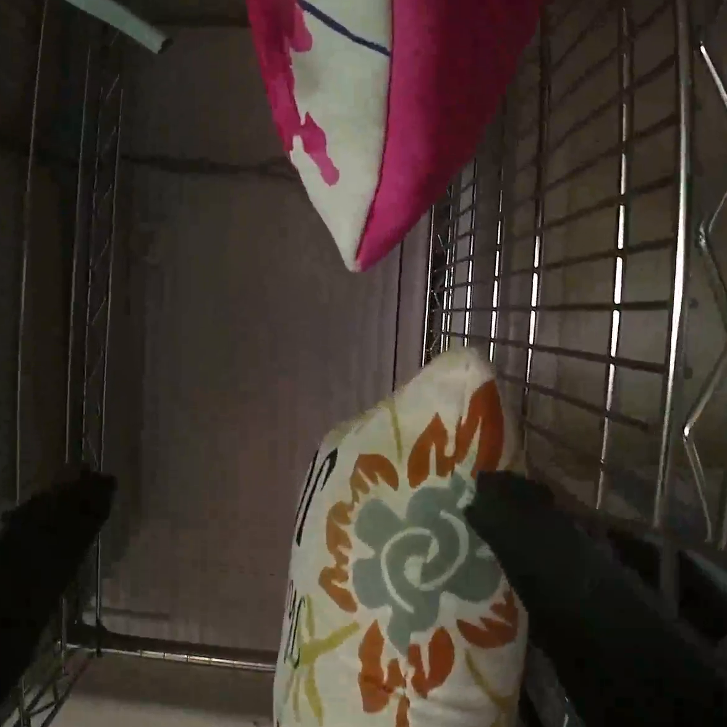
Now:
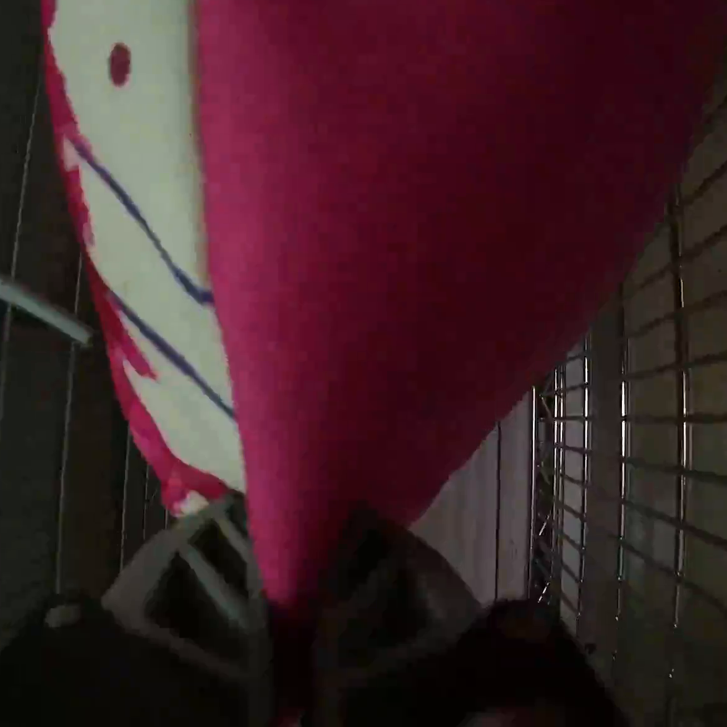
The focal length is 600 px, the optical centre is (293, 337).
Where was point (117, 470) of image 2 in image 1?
[66, 292]
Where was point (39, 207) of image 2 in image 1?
[2, 35]
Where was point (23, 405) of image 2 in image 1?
out of view
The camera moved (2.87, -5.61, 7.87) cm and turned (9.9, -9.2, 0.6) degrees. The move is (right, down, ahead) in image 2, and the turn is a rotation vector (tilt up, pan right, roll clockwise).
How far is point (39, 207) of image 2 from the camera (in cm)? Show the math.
Same point in image 1: (2, 35)
Lens distortion: too large to triangulate
Depth by eye ≈ 41.2 cm
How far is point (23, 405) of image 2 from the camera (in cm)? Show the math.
Same point in image 1: out of view, so can't triangulate
Depth by eye ≈ 39.6 cm
